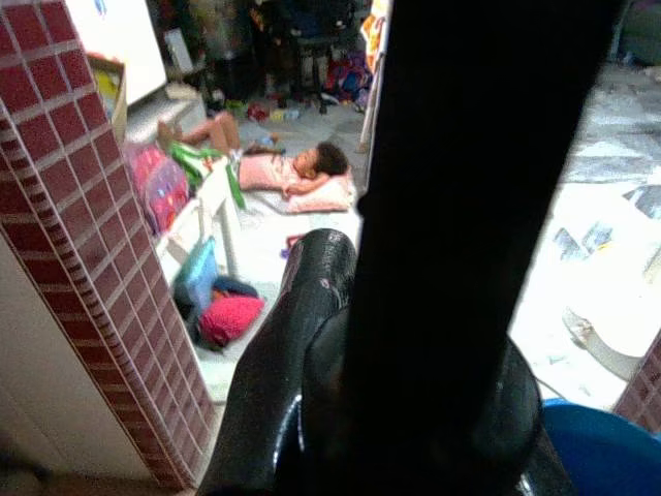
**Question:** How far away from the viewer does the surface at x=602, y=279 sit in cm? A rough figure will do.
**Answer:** Around 113 centimetres.

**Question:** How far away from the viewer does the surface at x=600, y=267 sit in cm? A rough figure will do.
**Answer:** Around 117 centimetres.

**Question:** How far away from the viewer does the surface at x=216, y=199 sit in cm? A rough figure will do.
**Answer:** Around 105 centimetres.

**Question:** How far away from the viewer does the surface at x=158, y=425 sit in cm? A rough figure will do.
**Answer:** Around 69 centimetres.

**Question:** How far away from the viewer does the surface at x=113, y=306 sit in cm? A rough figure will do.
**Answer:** Around 58 centimetres.

